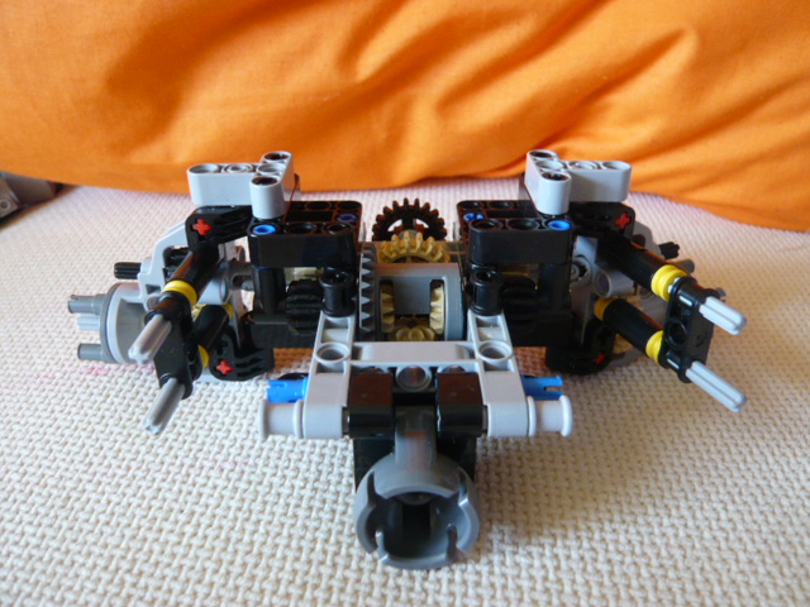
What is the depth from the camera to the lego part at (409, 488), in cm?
12.1
